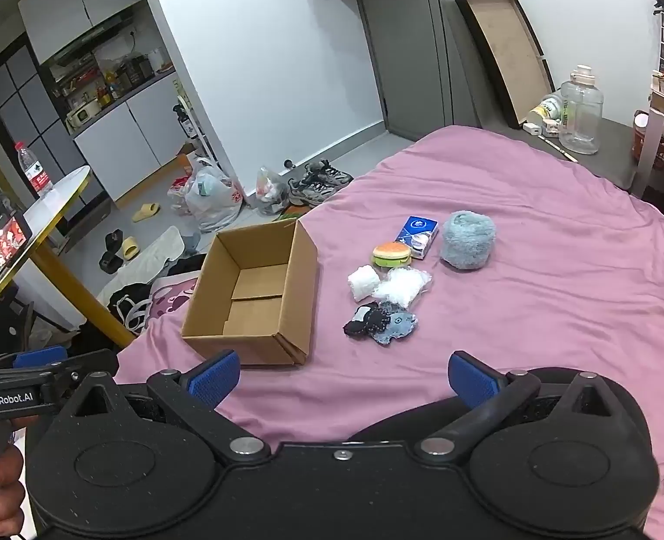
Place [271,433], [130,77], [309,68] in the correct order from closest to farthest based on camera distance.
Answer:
[271,433], [309,68], [130,77]

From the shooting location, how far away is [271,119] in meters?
1.362

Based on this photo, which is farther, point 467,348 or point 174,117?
point 174,117

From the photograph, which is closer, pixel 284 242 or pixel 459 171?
pixel 284 242

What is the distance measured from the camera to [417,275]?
0.430m

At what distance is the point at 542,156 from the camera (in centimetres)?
54.4

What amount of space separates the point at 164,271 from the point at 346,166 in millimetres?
1021

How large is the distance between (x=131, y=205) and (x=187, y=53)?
149.1cm

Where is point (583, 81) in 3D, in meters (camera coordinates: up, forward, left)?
(0.436, 0.477, -0.568)

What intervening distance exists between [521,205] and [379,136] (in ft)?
4.575

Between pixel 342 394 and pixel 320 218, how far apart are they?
13.26 inches

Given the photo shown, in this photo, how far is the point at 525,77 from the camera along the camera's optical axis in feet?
2.348

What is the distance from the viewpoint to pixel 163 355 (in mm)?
491

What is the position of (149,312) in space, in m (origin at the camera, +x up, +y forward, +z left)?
(-0.153, 1.065, 0.677)

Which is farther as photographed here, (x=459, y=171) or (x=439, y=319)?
(x=459, y=171)

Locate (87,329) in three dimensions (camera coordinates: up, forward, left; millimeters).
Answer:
(-266, 1154, 1119)

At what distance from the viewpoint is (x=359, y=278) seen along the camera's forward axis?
0.444m

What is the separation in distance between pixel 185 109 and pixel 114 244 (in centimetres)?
91.5

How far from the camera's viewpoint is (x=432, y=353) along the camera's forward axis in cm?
37.0

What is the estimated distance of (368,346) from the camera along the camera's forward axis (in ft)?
1.338

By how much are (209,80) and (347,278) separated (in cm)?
112.4

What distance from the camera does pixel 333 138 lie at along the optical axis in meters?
1.597

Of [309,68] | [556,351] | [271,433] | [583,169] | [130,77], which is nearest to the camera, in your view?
[556,351]
